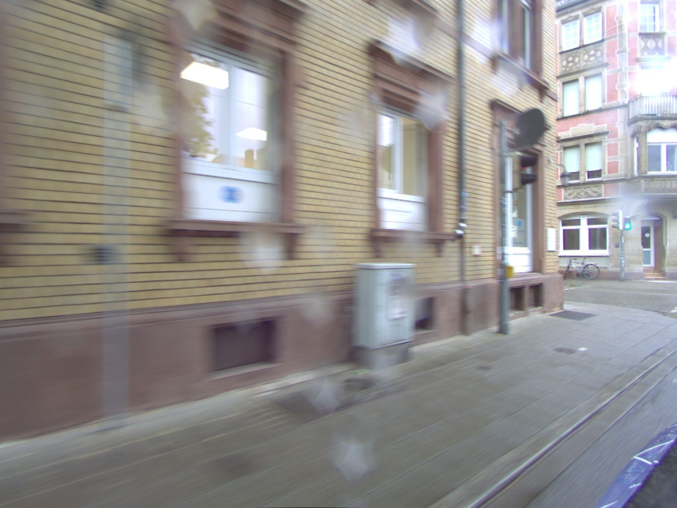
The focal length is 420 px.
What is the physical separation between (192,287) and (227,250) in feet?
1.63

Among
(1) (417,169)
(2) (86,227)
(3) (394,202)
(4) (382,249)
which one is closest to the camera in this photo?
(2) (86,227)

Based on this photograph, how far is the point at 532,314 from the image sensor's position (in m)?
8.80

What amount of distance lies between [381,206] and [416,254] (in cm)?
89

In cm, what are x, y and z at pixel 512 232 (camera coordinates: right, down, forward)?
(358, -43, 894)

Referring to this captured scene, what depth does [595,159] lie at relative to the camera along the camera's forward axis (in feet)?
71.2

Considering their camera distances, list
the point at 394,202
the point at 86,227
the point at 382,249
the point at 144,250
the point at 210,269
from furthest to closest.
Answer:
1. the point at 394,202
2. the point at 382,249
3. the point at 210,269
4. the point at 144,250
5. the point at 86,227

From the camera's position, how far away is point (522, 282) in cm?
846

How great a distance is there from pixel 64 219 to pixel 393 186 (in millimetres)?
4459

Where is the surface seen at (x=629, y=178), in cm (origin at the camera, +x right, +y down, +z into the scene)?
(1366, -341, 2071)

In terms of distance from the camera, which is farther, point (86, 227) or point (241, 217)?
point (241, 217)

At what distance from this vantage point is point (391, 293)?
5.18 m

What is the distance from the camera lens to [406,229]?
5905 mm

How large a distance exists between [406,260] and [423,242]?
1.60ft

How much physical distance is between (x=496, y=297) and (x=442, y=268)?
5.13 feet

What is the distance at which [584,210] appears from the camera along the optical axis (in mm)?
21931

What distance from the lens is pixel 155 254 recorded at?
364 cm

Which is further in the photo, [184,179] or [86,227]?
[184,179]

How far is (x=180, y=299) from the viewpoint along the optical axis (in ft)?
12.5

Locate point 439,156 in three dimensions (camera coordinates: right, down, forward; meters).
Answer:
(1.59, -1.48, 6.74)

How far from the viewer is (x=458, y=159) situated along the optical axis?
23.6ft

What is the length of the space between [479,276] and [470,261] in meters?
0.40

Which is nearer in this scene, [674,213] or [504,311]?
[504,311]
